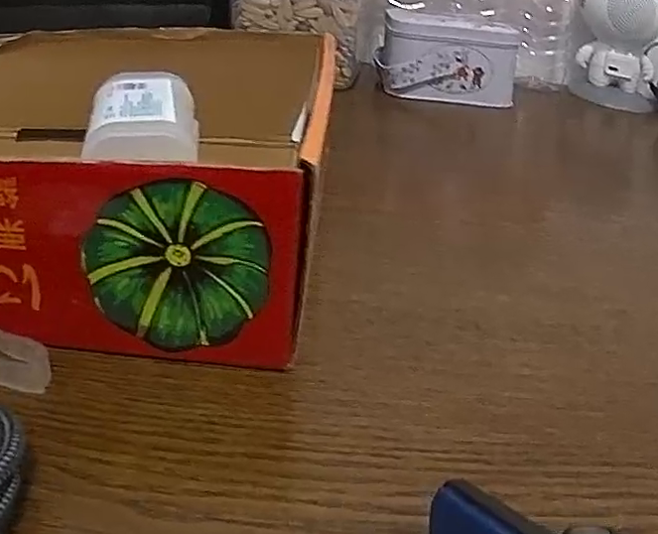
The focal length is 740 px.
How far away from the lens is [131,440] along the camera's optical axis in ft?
0.67

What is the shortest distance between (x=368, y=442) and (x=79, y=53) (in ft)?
1.02

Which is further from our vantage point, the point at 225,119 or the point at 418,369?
the point at 225,119

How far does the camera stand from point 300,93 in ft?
1.39

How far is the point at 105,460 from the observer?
0.644ft

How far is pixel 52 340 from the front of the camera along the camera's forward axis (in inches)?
9.39

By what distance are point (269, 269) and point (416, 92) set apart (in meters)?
0.39

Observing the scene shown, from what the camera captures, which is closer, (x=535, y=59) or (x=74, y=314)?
(x=74, y=314)

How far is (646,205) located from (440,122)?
0.17 meters

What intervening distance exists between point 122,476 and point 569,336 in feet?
0.58

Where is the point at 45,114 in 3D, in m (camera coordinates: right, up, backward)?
(-0.174, 0.098, -0.431)

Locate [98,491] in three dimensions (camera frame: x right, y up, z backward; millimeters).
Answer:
(-61, -61, -186)

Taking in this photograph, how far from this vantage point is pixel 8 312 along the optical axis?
0.23 m

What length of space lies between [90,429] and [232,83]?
265 millimetres

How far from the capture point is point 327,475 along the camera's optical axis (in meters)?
0.20

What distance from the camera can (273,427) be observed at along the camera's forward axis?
0.713 feet

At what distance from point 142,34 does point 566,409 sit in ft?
1.02

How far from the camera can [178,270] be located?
222 mm

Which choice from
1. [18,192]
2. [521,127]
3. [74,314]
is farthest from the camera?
[521,127]

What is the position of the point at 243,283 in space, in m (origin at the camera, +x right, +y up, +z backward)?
(-0.026, -0.005, -0.224)

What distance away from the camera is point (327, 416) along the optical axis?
22.5cm

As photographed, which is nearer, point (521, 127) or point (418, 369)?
point (418, 369)

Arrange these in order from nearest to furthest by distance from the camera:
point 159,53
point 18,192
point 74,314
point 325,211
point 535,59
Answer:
point 18,192 < point 74,314 < point 325,211 < point 159,53 < point 535,59
